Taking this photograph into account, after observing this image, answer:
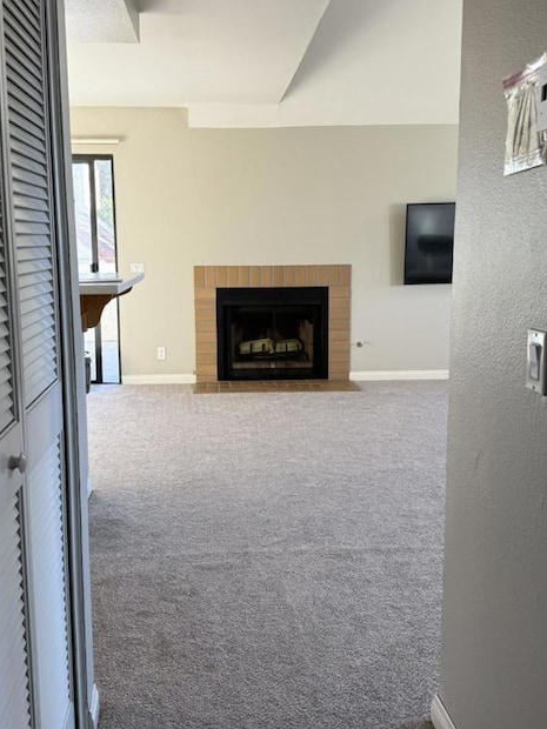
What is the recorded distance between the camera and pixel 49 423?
1379 mm

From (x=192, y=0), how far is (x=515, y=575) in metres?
2.82

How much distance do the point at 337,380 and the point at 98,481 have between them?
2.96 meters

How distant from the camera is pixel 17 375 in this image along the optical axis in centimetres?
112

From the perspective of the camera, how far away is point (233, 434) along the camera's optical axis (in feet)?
14.3

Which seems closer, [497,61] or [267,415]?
[497,61]

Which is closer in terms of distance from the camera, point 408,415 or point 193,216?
point 408,415

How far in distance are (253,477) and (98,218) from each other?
10.4 ft

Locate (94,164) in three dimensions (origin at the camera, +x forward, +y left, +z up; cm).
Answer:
(554, 159, 178)

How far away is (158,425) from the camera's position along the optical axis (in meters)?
4.57

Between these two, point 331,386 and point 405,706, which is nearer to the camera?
point 405,706

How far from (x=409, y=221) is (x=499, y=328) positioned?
15.3ft

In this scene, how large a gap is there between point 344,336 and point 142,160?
7.92 feet

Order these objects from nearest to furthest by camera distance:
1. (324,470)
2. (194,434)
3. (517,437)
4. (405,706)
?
(517,437) < (405,706) < (324,470) < (194,434)

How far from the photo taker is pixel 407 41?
4.47 metres

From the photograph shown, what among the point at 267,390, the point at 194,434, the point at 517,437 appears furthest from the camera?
the point at 267,390

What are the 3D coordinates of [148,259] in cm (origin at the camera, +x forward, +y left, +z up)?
(568, 113, 95)

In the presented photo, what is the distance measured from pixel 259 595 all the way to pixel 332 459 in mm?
1600

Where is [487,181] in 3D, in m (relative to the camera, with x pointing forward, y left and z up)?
(1.37, -0.45, 0.39)

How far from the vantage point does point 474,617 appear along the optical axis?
1498 mm

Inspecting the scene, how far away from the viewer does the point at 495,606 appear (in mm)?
1386

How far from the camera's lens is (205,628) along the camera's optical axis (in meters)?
2.14

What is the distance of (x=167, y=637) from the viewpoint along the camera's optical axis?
2095mm
